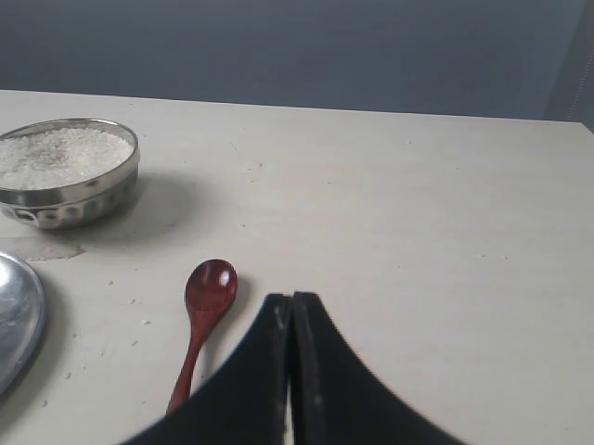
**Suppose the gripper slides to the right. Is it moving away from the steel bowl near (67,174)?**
yes

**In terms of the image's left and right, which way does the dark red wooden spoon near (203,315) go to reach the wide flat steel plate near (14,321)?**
left

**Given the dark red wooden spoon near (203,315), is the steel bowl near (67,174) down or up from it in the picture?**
up

